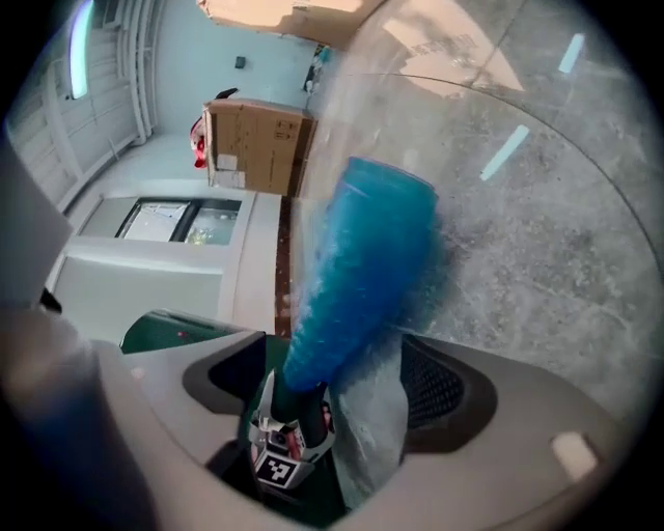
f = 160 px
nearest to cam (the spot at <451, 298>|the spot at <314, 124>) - The spot at <451, 298>.
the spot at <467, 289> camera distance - 8.0 cm.
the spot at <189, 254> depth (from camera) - 86.8 cm.
